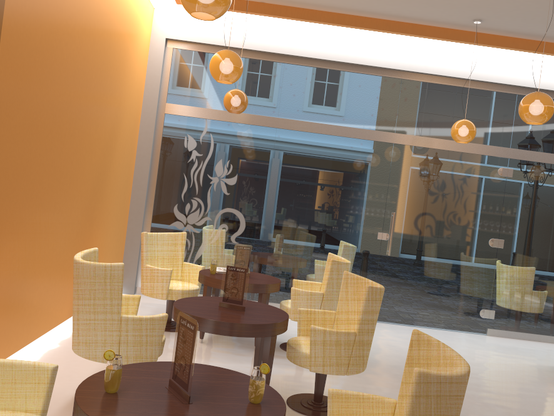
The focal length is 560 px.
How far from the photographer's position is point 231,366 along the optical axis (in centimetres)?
499

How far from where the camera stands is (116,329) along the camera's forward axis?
11.7 ft

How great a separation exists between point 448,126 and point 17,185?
572cm

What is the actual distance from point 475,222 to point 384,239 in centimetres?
131

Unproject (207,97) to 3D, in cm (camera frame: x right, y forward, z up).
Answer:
(-95, 760, 152)

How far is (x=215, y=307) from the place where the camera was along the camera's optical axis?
416cm

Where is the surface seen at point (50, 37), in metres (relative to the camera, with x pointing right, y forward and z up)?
(-1.73, 4.23, 1.30)

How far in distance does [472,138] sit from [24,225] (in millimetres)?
5031

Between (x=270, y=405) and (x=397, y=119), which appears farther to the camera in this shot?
(x=397, y=119)

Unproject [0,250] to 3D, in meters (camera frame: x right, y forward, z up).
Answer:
(-1.92, 3.86, -0.30)

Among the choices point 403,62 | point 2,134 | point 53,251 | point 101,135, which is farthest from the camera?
point 403,62

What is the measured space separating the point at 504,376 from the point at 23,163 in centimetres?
502

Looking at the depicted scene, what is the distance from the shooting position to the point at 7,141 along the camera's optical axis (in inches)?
148

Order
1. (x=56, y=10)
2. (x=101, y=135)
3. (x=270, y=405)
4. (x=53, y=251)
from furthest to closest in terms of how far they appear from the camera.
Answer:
1. (x=101, y=135)
2. (x=53, y=251)
3. (x=56, y=10)
4. (x=270, y=405)

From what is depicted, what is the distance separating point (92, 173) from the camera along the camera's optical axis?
225 inches

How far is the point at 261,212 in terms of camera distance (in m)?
7.65

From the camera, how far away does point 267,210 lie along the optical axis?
765cm

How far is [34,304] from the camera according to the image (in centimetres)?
460

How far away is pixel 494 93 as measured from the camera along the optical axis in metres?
7.71

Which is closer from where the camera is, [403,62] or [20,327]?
[20,327]

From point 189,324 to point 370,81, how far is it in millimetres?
6019

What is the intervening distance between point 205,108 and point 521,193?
4563 millimetres

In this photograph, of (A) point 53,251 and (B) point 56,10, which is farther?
(A) point 53,251
